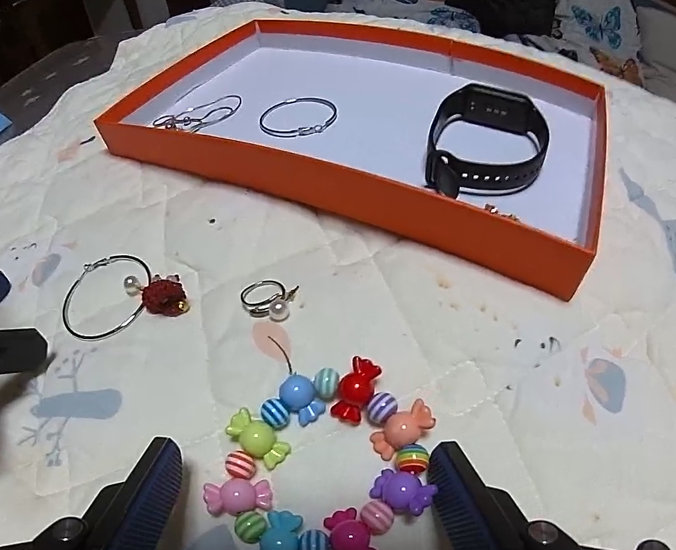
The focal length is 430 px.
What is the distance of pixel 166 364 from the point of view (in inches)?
5.88

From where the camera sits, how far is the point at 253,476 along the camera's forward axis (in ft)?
0.387

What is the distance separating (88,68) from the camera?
44.2cm

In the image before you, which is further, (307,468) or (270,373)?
(270,373)

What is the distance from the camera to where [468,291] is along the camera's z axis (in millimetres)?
161

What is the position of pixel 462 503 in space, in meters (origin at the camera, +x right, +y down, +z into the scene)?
(0.030, 0.052, 0.086)

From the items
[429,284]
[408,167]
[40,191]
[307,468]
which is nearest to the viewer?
[307,468]

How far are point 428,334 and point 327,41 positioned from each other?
278 millimetres

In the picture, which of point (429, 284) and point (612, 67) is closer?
point (429, 284)

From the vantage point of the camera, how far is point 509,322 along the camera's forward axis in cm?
15.1

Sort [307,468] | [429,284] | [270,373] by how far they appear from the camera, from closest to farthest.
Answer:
[307,468], [270,373], [429,284]

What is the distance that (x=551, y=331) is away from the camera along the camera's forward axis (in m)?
0.147

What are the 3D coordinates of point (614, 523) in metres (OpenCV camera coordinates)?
(0.091, 0.074, 0.098)

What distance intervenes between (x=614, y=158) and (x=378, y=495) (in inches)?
9.68

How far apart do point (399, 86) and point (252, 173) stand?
14.2 cm

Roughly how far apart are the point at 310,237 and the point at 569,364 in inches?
4.73

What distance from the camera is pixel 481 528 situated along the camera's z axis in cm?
7.4

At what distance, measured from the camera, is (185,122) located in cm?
27.6

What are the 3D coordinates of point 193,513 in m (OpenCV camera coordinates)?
(-0.043, 0.072, 0.110)

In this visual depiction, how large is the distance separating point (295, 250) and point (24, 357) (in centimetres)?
12.6

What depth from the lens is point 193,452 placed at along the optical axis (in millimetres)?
125

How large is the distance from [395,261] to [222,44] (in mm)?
271
